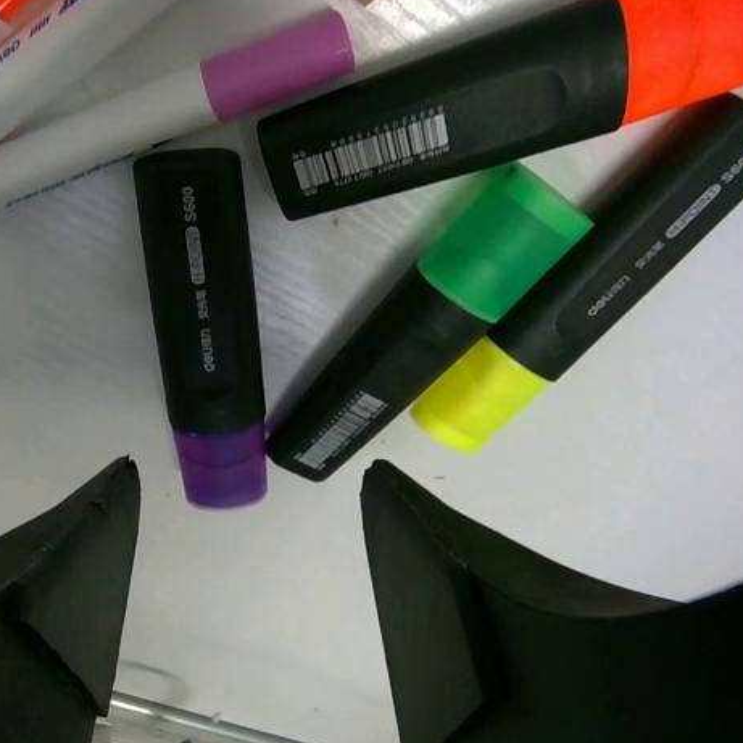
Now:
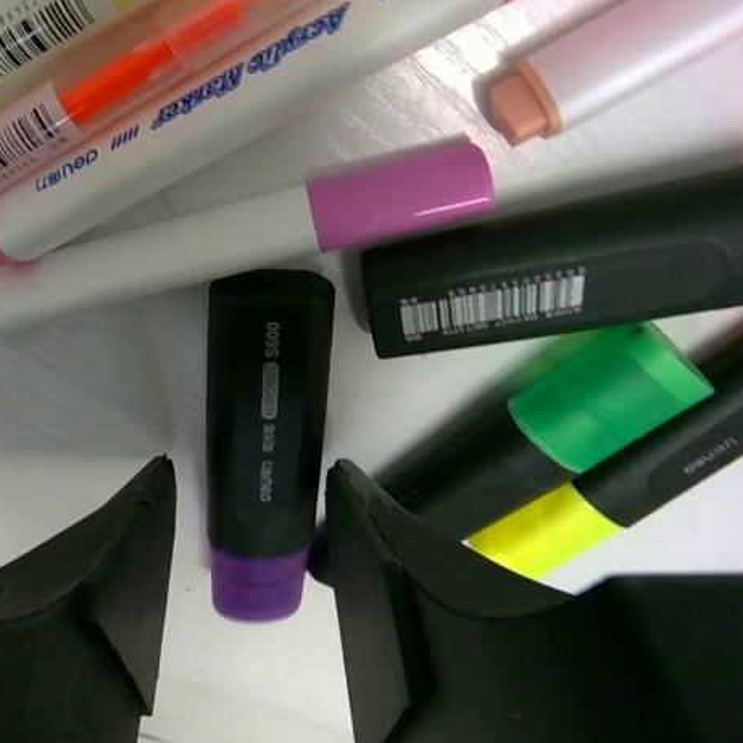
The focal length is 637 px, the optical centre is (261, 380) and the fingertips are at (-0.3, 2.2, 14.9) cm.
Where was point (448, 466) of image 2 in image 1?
[377, 332]
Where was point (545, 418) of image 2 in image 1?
[450, 269]
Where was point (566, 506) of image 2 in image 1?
[491, 365]
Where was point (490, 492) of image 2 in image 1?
[417, 351]
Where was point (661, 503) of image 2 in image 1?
[581, 352]
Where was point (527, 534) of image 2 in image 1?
[462, 399]
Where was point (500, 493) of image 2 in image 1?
[426, 351]
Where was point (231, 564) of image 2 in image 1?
[193, 446]
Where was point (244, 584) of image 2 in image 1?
[208, 465]
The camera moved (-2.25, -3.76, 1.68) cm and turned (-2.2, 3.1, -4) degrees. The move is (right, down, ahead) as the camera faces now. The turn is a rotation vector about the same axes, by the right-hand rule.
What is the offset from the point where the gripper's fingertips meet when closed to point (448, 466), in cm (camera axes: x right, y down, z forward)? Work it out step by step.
In image 1: (377, 332)
Lens distortion: small
Corrected for the turn = (377, 332) rotated by (2.2, -3.1, 4) degrees = (346, 315)
Parallax in y = 315 - 466 = -151 px
Pixels from centre = 315 - 380 = -65 px
Depth = (focal length * move down - pixels from centre * move ahead) / parallax = (637 * (-3.76) - (-65) * 1.68) / (-151) = (-2395.12 - (-109.2)) / (-151) = -2285.92 / (-151) = 15.1 cm
Right of the camera = (x - centre x) * depth / focal length = (448 - 261) * 15.1 / 637 = 4.4 cm
Down from the camera = (y - centre y) * depth / focal length = (466 - 380) * 15.1 / 637 = 2.0 cm
Offset = (right, down, depth) - fingertips = (4.4, 2.0, 15.1) - (-0.3, 2.2, 14.9) = (4.7, -0.2, 0.2) cm
Between the fingers? maybe
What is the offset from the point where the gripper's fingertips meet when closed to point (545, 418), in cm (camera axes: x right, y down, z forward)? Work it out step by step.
In image 1: (450, 269)
Lens distortion: small
Corrected for the turn = (450, 269) rotated by (2.2, -3.1, 4) degrees = (422, 258)
Parallax in y = 258 - 418 = -160 px
Pixels from centre = 258 - 380 = -122 px
Depth = (focal length * move down - pixels from centre * move ahead) / parallax = (637 * (-3.76) - (-122) * 1.68) / (-160) = (-2395.12 - (-204.96)) / (-160) = -2190.16 / (-160) = 13.7 cm
Right of the camera = (x - centre x) * depth / focal length = (545 - 261) * 13.7 / 637 = 6.1 cm
Down from the camera = (y - centre y) * depth / focal length = (418 - 380) * 13.7 / 637 = 0.8 cm
Offset = (right, down, depth) - fingertips = (6.1, 0.8, 13.7) - (-0.3, 2.2, 14.9) = (6.4, -1.4, -1.2) cm
Between the fingers? no
